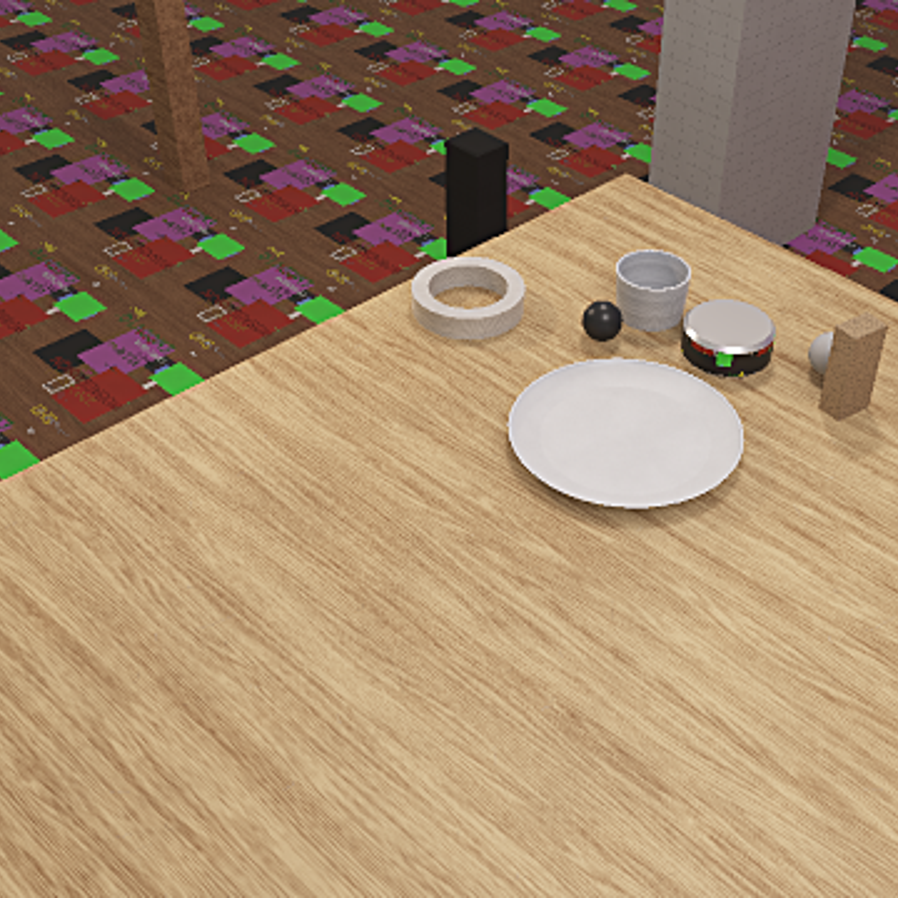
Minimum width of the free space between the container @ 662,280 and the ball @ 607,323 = 1.3 centimetres
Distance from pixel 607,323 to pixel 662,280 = 10.7 centimetres
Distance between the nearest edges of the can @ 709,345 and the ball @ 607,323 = 5.6 centimetres
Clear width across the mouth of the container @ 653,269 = 6.6 centimetres
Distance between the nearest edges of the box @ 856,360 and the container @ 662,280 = 16.6 centimetres
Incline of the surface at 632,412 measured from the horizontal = 0 degrees
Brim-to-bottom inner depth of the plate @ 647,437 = 1.1 centimetres
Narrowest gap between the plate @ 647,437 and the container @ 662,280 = 6.6 centimetres
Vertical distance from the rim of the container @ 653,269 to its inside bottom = 4.5 centimetres
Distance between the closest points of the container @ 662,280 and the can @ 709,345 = 1.6 centimetres
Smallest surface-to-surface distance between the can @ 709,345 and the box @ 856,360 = 6.6 centimetres
